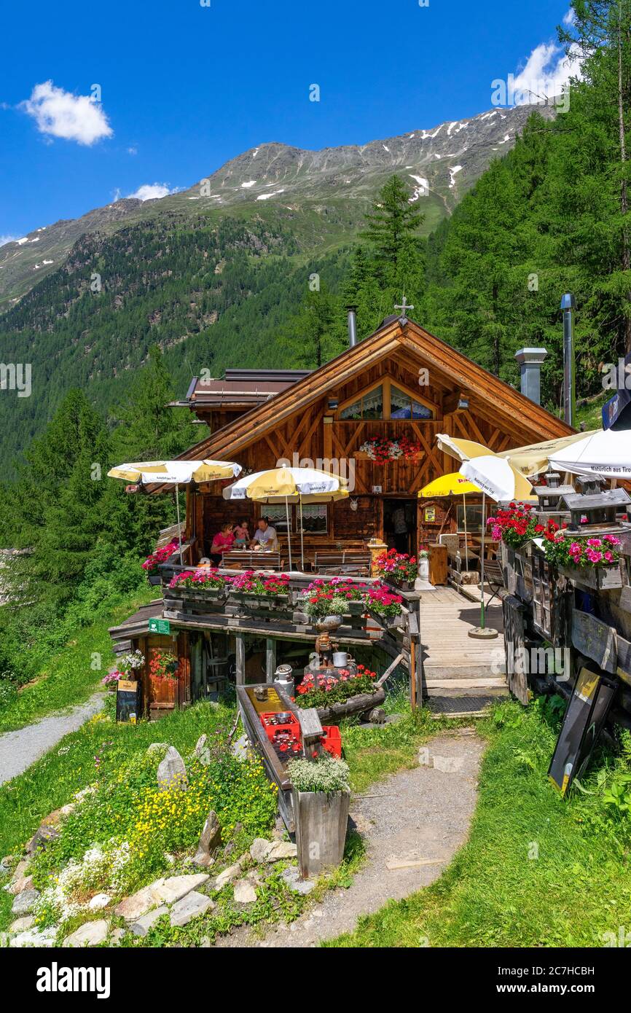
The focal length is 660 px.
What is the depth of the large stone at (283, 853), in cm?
754.3
